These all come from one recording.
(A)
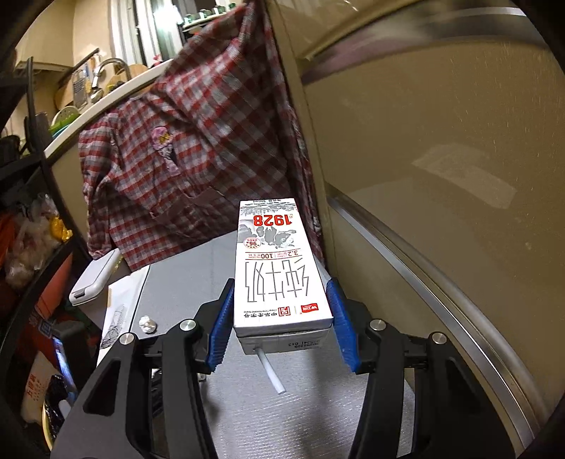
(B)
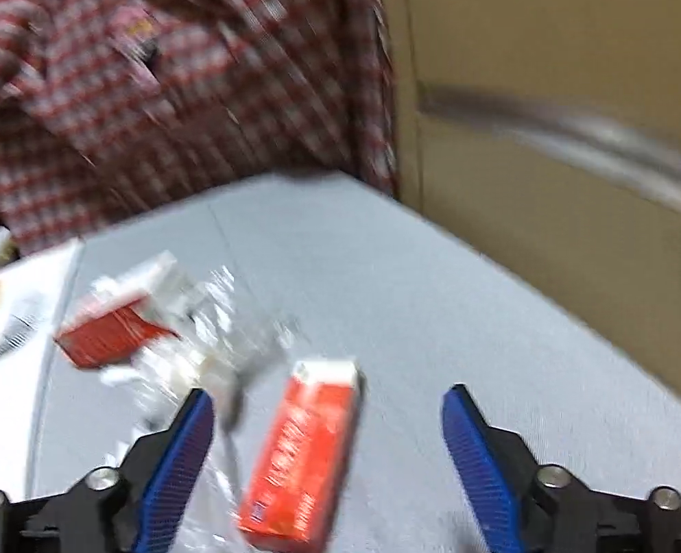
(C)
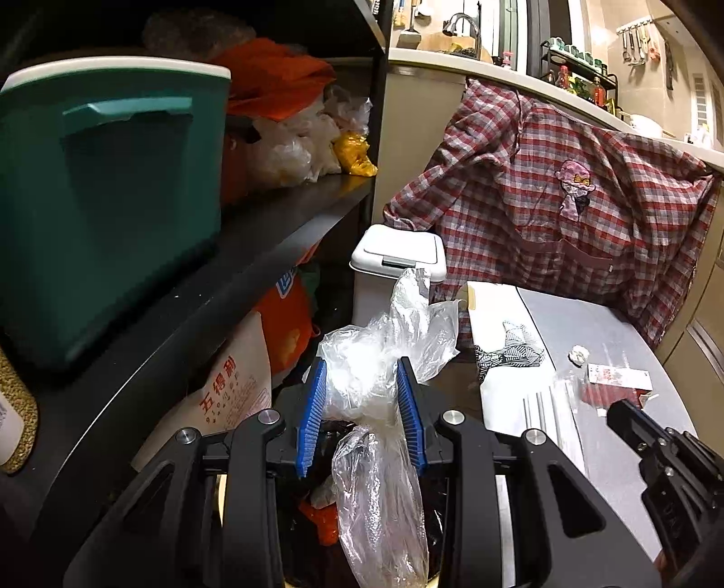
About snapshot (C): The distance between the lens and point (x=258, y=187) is 40.9cm.
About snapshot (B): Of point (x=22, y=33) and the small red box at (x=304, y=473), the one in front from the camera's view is the small red box at (x=304, y=473).
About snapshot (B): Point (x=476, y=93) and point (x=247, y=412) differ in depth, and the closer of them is point (x=247, y=412).
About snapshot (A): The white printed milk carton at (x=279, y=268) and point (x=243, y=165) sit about 30.6cm from each other.
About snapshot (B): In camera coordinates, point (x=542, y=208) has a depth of 30.8cm.
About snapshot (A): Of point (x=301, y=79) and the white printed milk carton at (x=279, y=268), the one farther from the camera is point (x=301, y=79).
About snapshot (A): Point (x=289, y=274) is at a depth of 11.1cm.
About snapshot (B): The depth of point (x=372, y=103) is 50.8cm.
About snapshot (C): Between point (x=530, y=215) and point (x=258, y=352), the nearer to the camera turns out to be point (x=258, y=352).
